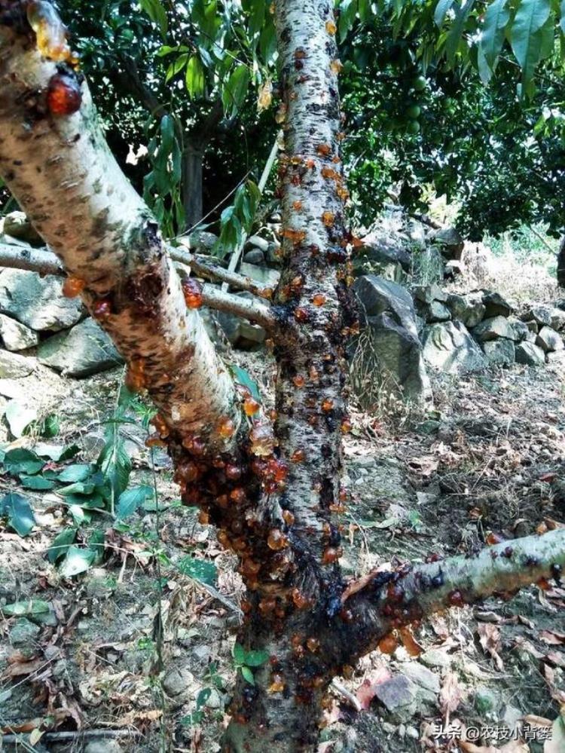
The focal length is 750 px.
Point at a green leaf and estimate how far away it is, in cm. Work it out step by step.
Pixel: (236, 90)
Endpoints: (229, 111), (243, 64)
Apparent size = sqrt((243 - 229)^2 + (111 - 64)^2) = 49 px
True size: about 10.4 cm
Depth = focal length * true size / apparent size = 750 * 10.4 / 49 = 159.2 cm
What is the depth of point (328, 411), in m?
1.247
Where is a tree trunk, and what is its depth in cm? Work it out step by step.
Pixel: (192, 184)
Endpoints: (189, 136), (192, 227)
Apparent size = sqrt((192 - 189)^2 + (227 - 136)^2) = 91 px
True size: about 41.0 cm
Depth = focal length * true size / apparent size = 750 * 41.0 / 91 = 337.9 cm
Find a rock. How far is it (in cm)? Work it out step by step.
Pixel: (391, 338)
Endpoints: (370, 274), (413, 401)
Apparent size = sqrt((413 - 370)^2 + (401 - 274)^2) = 134 px
True size: about 54.3 cm
Depth = focal length * true size / apparent size = 750 * 54.3 / 134 = 303.9 cm
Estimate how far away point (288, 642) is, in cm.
117.3
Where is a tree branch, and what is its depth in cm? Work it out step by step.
Pixel: (217, 272)
Endpoints: (169, 250), (270, 295)
Apparent size = sqrt((270 - 169)^2 + (295 - 250)^2) = 111 px
True size: about 18.3 cm
Depth = focal length * true size / apparent size = 750 * 18.3 / 111 = 123.6 cm
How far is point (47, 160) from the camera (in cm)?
78.0
